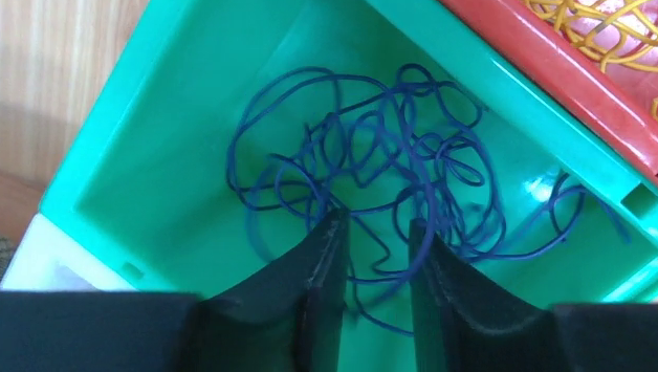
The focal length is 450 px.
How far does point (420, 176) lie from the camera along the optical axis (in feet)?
0.593

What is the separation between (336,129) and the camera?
0.617ft

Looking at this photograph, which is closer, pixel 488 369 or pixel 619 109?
pixel 488 369

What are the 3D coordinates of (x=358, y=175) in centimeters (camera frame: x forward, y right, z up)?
(19.3, 1.3, 0.5)

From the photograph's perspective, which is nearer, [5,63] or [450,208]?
[450,208]

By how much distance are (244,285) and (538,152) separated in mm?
130

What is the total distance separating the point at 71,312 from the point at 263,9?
0.125 m

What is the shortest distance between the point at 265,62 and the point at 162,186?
0.060m

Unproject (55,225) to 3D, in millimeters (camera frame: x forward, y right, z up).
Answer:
(149, -83, -12)

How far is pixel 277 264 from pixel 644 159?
0.085m

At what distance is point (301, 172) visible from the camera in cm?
19.4

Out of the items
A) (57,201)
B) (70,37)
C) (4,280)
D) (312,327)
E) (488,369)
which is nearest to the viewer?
(488,369)

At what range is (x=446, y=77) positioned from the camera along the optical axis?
0.558 feet

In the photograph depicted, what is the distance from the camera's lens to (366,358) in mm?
167

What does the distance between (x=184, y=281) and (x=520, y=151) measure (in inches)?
5.11

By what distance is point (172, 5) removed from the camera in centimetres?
11.4

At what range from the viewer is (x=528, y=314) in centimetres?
6.8

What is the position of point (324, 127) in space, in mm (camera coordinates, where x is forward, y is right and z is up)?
(188, -1, 24)

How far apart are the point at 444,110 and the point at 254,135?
8.0 cm

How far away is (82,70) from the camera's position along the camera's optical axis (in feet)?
0.727

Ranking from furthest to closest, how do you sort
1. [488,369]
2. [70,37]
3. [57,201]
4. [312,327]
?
[70,37], [57,201], [312,327], [488,369]

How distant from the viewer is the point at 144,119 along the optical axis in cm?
13.5

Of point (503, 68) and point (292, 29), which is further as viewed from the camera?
point (292, 29)
